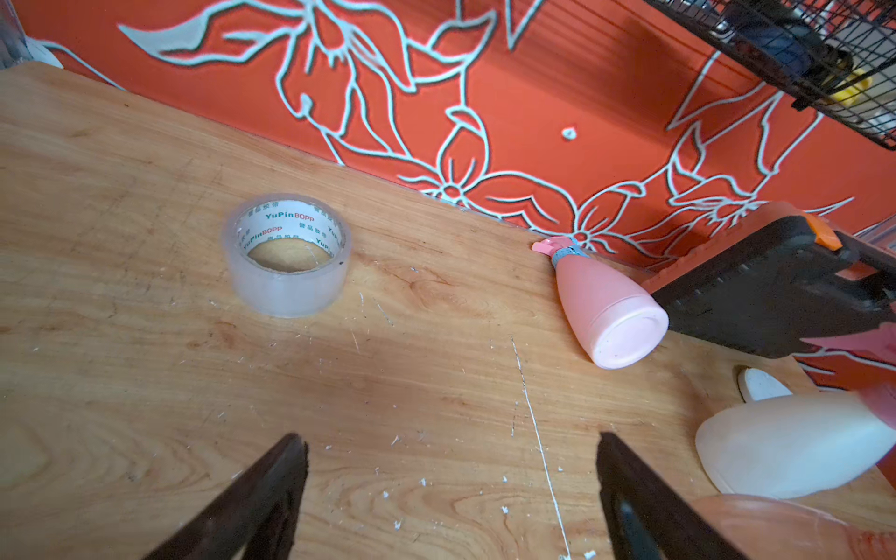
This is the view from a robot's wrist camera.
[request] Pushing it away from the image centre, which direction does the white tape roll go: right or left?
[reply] left
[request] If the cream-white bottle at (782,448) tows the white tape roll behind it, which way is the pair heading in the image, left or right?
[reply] right
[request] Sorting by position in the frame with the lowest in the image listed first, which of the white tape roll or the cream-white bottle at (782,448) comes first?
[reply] the cream-white bottle
